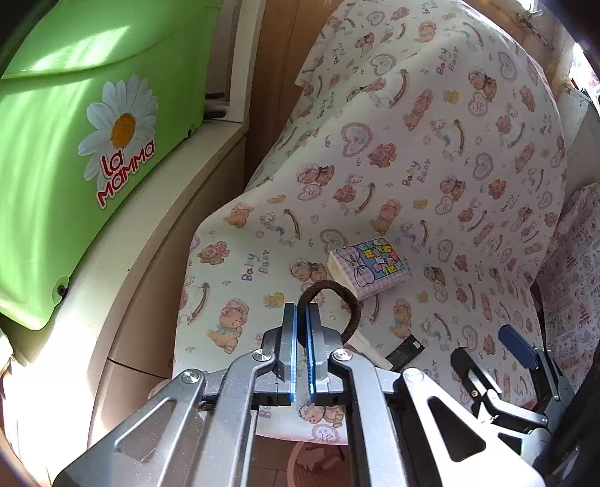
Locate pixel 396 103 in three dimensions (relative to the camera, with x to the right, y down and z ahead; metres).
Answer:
(0.085, -0.127, 0.156)

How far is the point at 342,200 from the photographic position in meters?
0.25

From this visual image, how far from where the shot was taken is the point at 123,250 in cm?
17.7

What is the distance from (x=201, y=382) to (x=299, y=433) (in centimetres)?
12.9

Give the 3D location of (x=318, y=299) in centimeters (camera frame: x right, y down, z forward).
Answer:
(1.9, 4.7, 21.4)

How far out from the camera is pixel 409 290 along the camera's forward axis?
9.46 inches

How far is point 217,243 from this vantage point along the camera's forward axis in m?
0.23

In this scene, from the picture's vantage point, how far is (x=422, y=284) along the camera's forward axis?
0.25m

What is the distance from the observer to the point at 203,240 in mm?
236

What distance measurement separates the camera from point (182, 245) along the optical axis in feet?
0.91

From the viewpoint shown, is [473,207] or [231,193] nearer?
[473,207]

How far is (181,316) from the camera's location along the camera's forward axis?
0.592ft

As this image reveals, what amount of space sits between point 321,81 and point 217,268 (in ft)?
1.05

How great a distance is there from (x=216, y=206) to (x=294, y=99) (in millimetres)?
329

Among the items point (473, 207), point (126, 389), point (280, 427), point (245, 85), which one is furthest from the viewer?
point (245, 85)

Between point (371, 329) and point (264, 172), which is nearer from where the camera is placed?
point (371, 329)

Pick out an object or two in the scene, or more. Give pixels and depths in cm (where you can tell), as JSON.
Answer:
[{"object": "brown hair tie", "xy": [351, 300]}, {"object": "cream cabinet", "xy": [158, 240], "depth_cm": 21.0}, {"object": "pinkish basket", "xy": [315, 465]}, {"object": "teddy-bear cloth", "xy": [431, 169], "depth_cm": 21.1}]

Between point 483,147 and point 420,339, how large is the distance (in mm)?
224
